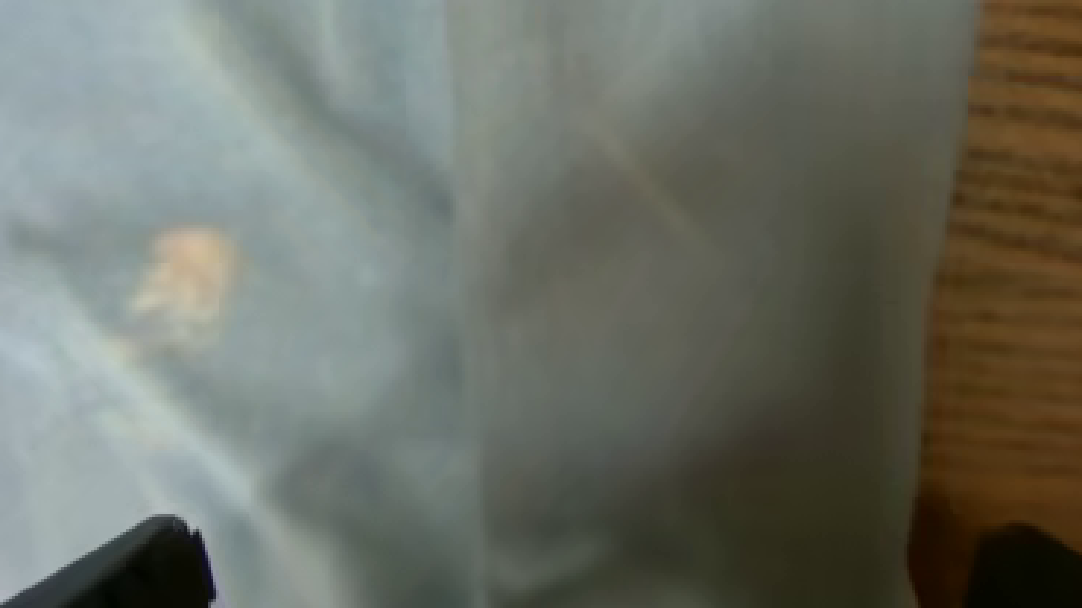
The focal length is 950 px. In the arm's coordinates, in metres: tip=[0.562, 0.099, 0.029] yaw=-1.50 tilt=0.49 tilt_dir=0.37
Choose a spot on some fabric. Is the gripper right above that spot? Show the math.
Fabric: at (311, 68)
Spot straight below the gripper: (619, 498)
Offset right in the image ~ -0.045 m
Offset up in the image ~ 0.058 m
Image right, in the arm's axes = (cos(yaw), sin(yaw)) = (cos(-1.50), sin(-1.50)) = (0.071, -0.997)
Image up, in the arm's axes = (-sin(yaw), cos(yaw)) = (0.997, 0.071)
Move = offset right * image right + offset up * image up = -0.045 * (0.071, -0.997) + 0.058 * (0.997, 0.071) = (0.055, 0.049) m
Target = tip + move = (0.562, 0.099) + (0.055, 0.049) = (0.617, 0.148) m
Length of the move = sqrt(0.055**2 + 0.049**2) = 0.074 m
Lined up (within 0.02 m)? 0.074 >= 0.02, so no
